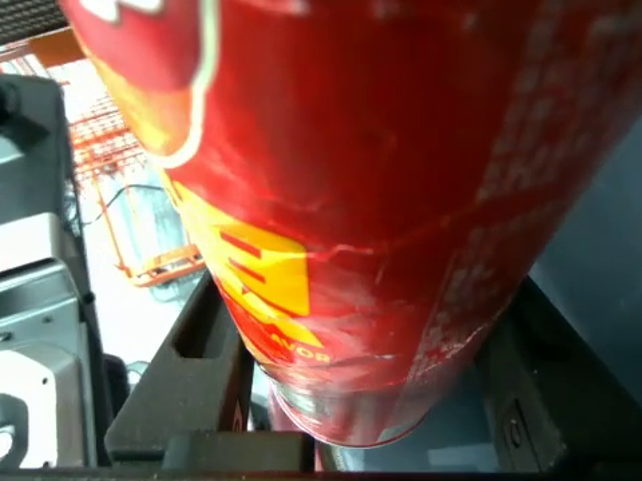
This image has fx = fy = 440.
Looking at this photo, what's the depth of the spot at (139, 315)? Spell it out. One hundred twenty-nine centimetres
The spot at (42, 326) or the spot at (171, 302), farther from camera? The spot at (171, 302)
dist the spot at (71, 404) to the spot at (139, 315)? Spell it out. One hundred three centimetres
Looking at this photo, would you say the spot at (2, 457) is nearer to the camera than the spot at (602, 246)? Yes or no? No
